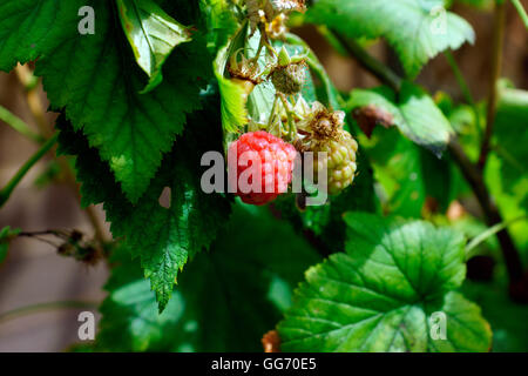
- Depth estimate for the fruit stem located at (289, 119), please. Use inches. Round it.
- Its depth is about 8 inches.
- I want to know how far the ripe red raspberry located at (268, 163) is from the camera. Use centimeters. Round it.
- I'd say 19 centimeters.
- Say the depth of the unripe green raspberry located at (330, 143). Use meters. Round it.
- I'd say 0.20 meters.
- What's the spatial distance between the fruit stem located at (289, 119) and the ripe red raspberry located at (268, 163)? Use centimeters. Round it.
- Best guess: 2 centimeters.
